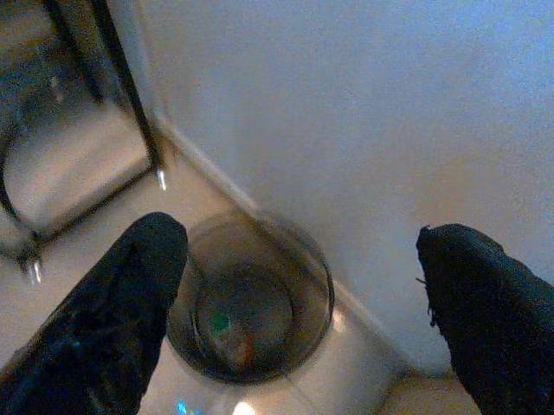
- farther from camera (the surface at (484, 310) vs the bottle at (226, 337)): the bottle at (226, 337)
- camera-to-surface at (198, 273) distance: 77.4 centimeters
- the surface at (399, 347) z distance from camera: 65.0 centimeters
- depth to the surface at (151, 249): 8.3 centimeters
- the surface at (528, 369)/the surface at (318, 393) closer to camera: the surface at (528, 369)
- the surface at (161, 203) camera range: 85.2 centimeters
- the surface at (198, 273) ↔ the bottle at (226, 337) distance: 15.5 centimeters
